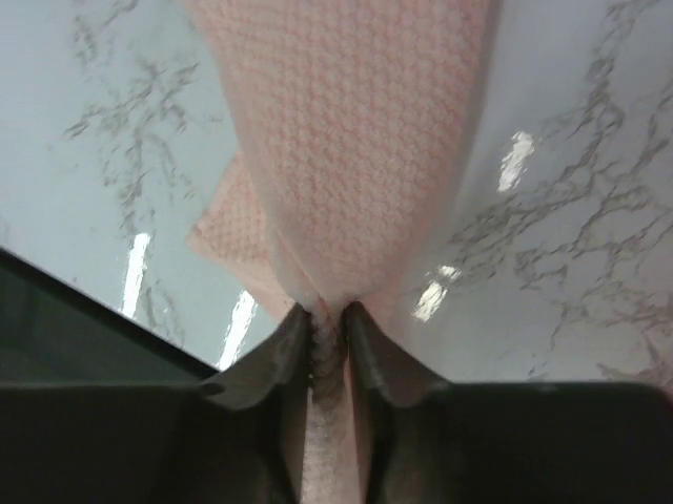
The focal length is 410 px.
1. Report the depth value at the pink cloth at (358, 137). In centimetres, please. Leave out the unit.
14.0
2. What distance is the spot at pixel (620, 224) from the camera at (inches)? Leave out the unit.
5.8
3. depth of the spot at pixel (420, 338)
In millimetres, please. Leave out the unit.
189
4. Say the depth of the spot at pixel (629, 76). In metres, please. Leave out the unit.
0.130
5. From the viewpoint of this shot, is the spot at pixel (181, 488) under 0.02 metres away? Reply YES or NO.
NO.
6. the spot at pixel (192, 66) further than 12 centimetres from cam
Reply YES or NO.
YES.
